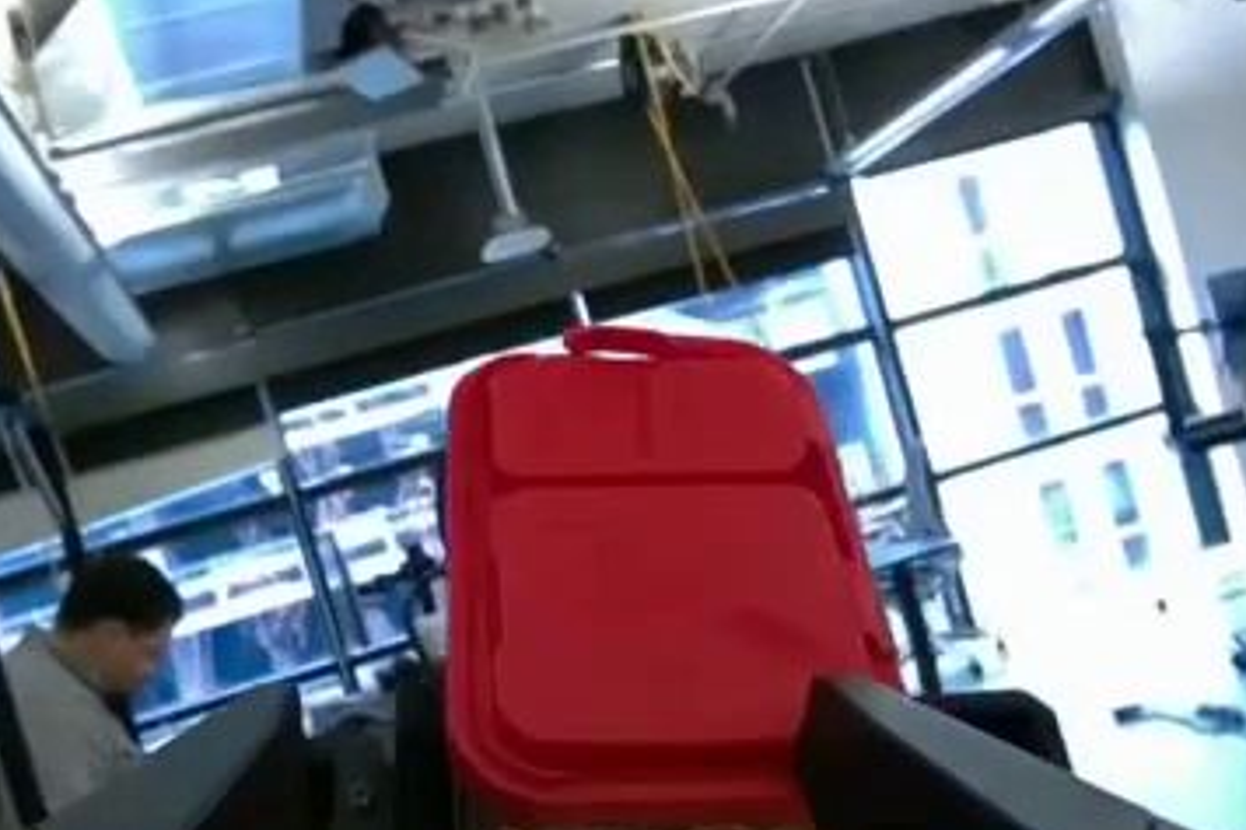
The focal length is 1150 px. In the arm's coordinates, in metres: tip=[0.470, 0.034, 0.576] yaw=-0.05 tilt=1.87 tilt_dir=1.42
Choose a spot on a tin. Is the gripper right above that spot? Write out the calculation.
Tin: at (638, 677)
Where the gripper would land: (583, 745)
Error right in the picture: about 0.006 m
Error up in the picture: about -0.011 m (as if seen from straight overhead; perspective puts the point's pixel above the landing spot)
Picture right, in the arm's axes = (cos(yaw), sin(yaw)) = (cos(-0.05), sin(-0.05)) = (0.999, -0.050)
Picture up, in the arm's axes = (-sin(yaw), cos(yaw)) = (0.050, 0.999)
Move = error right * picture right + error up * picture up = 0.006 * (0.999, -0.050) + (-0.011) * (0.050, 0.999) = (0.005, -0.011) m
Goal = tip + move = (0.470, 0.034) + (0.005, -0.011) = (0.475, 0.023) m
Length of the move = sqrt(0.005^2 + (-0.011)^2) = 0.012 m
Lined up (within 0.02 m)? 0.012 < 0.02, so yes
